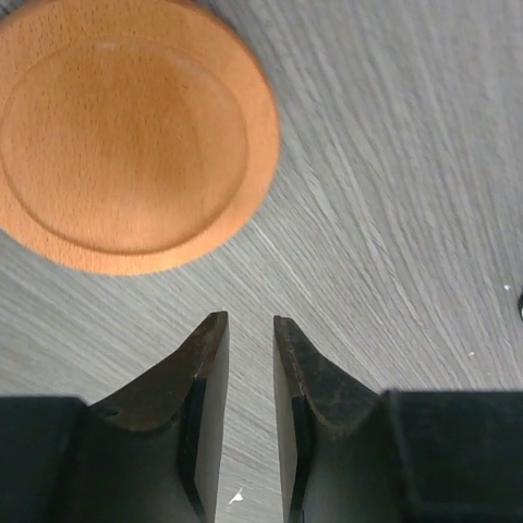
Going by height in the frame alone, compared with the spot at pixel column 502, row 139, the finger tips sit lower.
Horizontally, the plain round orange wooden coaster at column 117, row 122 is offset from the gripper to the left.
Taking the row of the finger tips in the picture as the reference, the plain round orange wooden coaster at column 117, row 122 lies above it.
